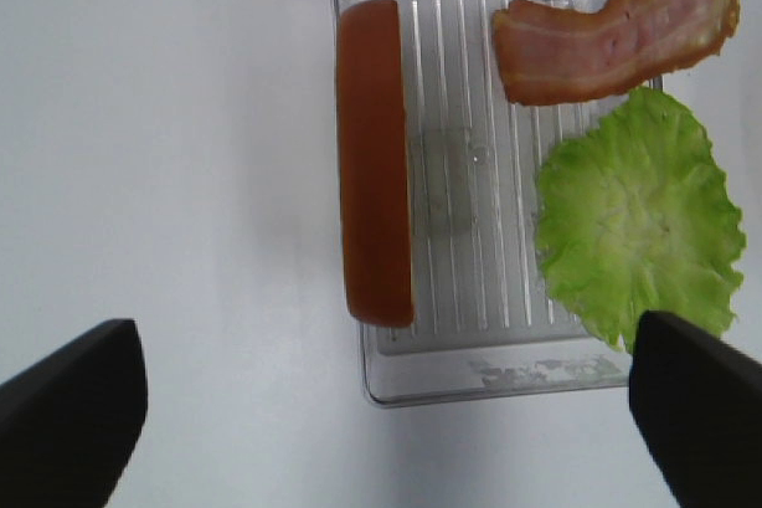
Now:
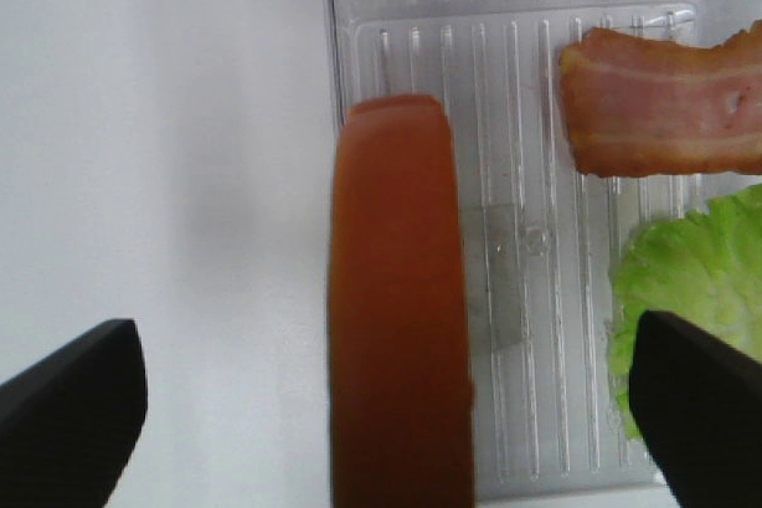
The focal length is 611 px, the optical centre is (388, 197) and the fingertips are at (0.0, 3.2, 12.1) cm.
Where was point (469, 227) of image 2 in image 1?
[432, 144]
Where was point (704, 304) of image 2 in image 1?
[599, 195]
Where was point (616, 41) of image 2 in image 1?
[532, 8]
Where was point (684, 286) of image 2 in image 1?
[585, 183]
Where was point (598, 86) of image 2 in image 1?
[520, 39]
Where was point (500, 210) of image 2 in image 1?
[454, 132]
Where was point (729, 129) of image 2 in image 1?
[608, 65]
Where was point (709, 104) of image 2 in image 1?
[596, 50]
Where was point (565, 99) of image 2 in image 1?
[496, 49]
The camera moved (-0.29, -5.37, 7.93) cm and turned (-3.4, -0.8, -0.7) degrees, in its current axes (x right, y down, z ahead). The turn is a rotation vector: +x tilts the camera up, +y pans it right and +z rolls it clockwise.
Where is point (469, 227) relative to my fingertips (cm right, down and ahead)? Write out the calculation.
Same point in image 1: (432, 144)
Lens distortion: small
With the camera's turn undone = (432, 144) rotated by (3.4, 0.8, 0.7) degrees = (442, 108)
Disparity in y = 108 - 227 = -119 px
Pixels from centre = 108 - 197 = -89 px
Depth = (focal length · move down - pixels from centre · move ahead) / disparity = (611 · (-5.37) - (-89) · 7.93) / (-119) = (-3281.07 - (-705.77)) / (-119) = -2575.3 / (-119) = 21.6 cm
Right of the camera = (x - centre x) · depth / focal length = (469 - 388) · 21.6 / 611 = 2.9 cm
Down from the camera = (y - centre y) · depth / focal length = (227 - 197) · 21.6 / 611 = 1.1 cm
Offset = (right, down, depth) - fingertips = (2.9, 1.1, 21.6) - (0.0, 3.2, 12.1) = (2.9, -2.1, 9.5) cm
Between the fingers? no
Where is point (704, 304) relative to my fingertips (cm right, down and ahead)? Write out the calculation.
Same point in image 1: (599, 195)
Lens distortion: small
With the camera's turn undone = (599, 195) rotated by (3.4, 0.8, 0.7) degrees = (609, 161)
Disparity in y = 161 - 304 = -143 px
Pixels from centre = 161 - 197 = -36 px
Depth = (focal length · move down - pixels from centre · move ahead) / disparity = (611 · (-5.37) - (-36) · 7.93) / (-143) = (-3281.07 - (-285.48)) / (-143) = -2995.59 / (-143) = 20.9 cm
Right of the camera ≈ 10.6 cm
Down from the camera ≈ 3.6 cm
Offset = (right, down, depth) - fingertips = (10.6, 3.6, 20.9) - (0.0, 3.2, 12.1) = (10.6, 0.4, 8.8) cm
Between the fingers? no
